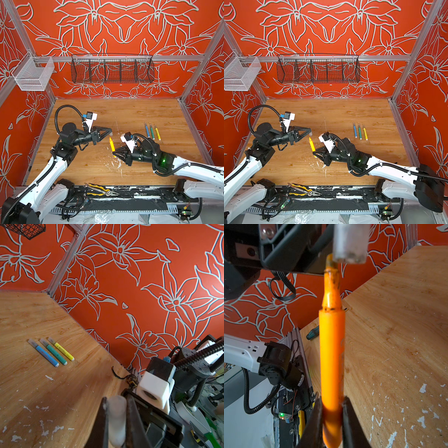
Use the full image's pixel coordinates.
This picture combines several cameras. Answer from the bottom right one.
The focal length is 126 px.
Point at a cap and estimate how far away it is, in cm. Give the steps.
Position in the image: (349, 243)
Endpoints: (333, 242), (368, 244)
Size in pixels = sqrt((368 - 333)^2 + (244 - 242)^2) = 35 px
True size ≈ 1.5 cm
Distance = focal length * true size / size in pixels = 126 * 1.5 / 35 = 5.4 cm
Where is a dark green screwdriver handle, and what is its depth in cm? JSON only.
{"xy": [313, 334], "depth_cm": 51.6}
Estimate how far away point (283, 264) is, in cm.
9.3
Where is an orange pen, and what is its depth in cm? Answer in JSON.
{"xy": [332, 350], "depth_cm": 6.5}
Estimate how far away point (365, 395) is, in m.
0.294
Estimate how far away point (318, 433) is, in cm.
6.1
